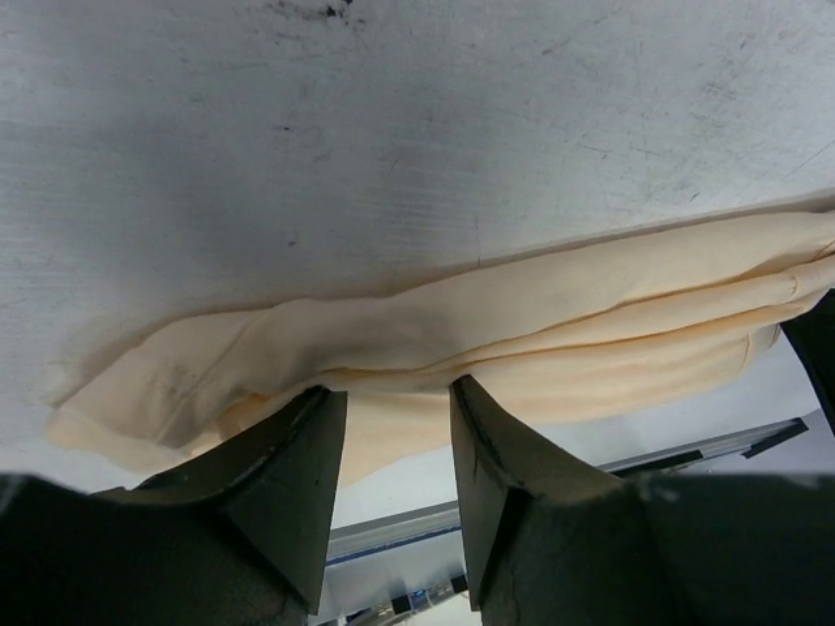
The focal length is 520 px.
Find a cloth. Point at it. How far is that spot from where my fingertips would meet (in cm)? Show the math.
Where the fingertips would meet: pixel (397, 378), depth ≈ 14.9 cm
Cloth: pixel (633, 322), depth ≈ 15.6 cm
Forward = object depth − fingertip depth = 15.6 − 14.9 = 0.7 cm
Right of the fingertips ≈ 7.2 cm
Down from the fingertips ≈ -1.6 cm
Distance = √(forward² + right² + down²) = √(0.7² + 7.2² + (-1.6)²) = 7.4 cm
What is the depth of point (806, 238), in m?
0.157
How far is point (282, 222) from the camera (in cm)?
9.8
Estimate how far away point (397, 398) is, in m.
0.156
